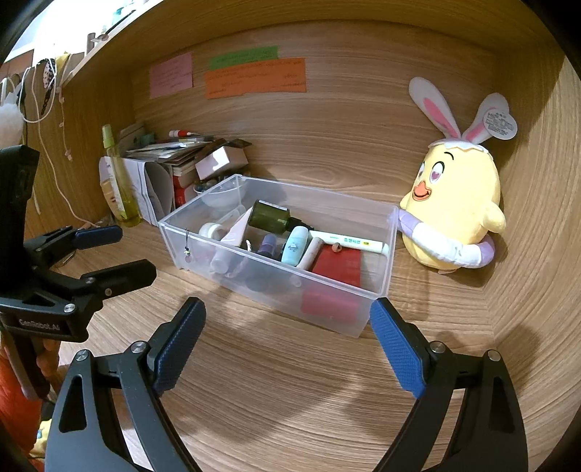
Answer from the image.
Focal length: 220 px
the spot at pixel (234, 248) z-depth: 20.4 cm
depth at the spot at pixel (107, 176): 36.4 cm
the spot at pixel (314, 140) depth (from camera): 35.9 cm
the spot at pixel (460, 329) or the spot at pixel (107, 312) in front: the spot at pixel (460, 329)
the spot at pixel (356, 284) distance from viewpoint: 22.8 cm
